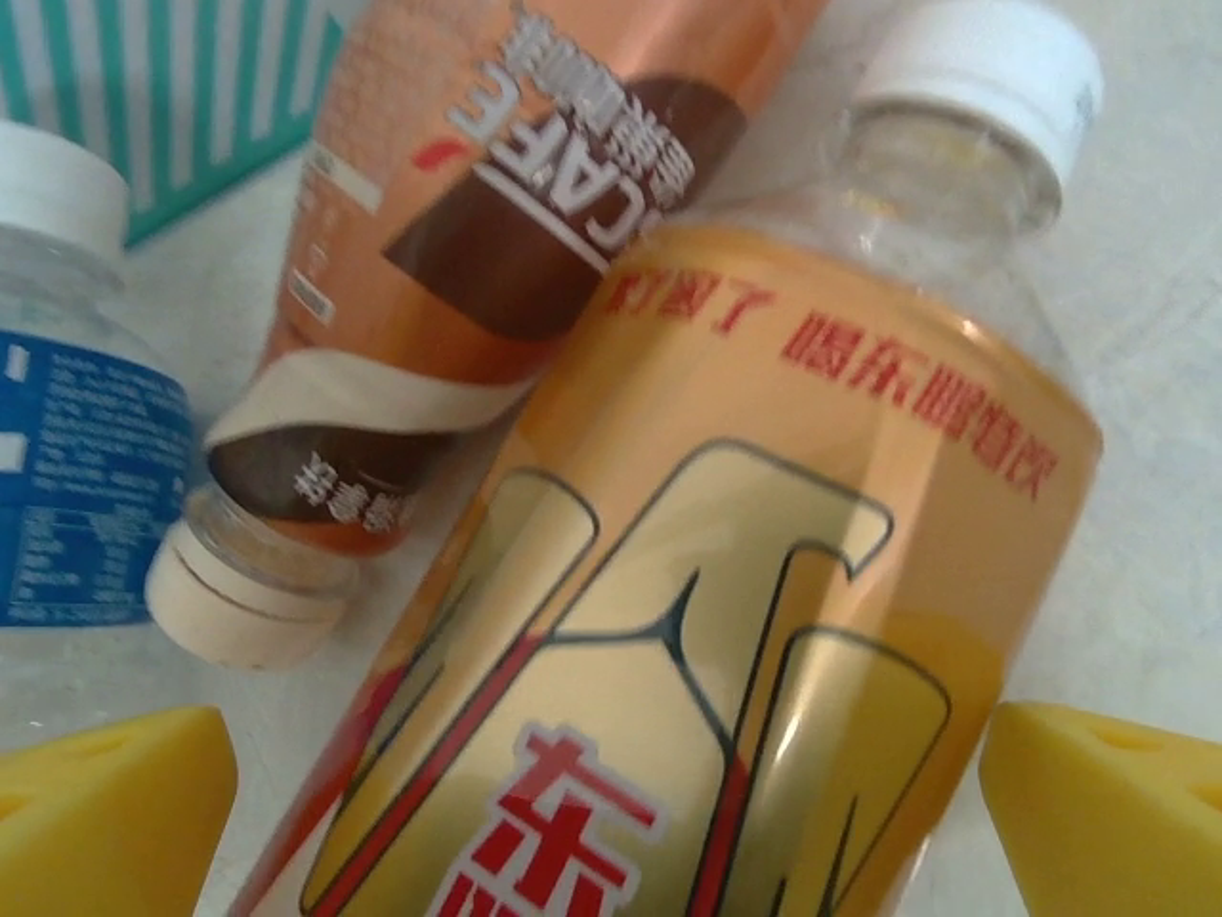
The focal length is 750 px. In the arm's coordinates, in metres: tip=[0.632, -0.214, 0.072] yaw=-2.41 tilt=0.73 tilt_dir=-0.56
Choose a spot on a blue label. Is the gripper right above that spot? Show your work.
Blue label: pixel (96, 428)
Going straight down, the gripper lands at: (606, 744)
Error right in the image ≈ -0.086 m
Error up in the image ≈ 0.048 m
Image right, in the arm's axes = (cos(yaw), sin(yaw)) = (cos(-2.41), sin(-2.41)) = (-0.744, -0.668)
Image up, in the arm's axes = (-sin(yaw), cos(yaw)) = (0.668, -0.744)
Move = error right * image right + error up * image up = -0.086 * (-0.744, -0.668) + 0.048 * (0.668, -0.744) = (0.096, 0.022) m
New position = tip + move = (0.632, -0.214) + (0.096, 0.022) = (0.728, -0.192) m
Length of the move = sqrt(0.096^2 + 0.022^2) = 0.098 m
Lined up (within 0.02 m)? 0.098 >= 0.02, so no
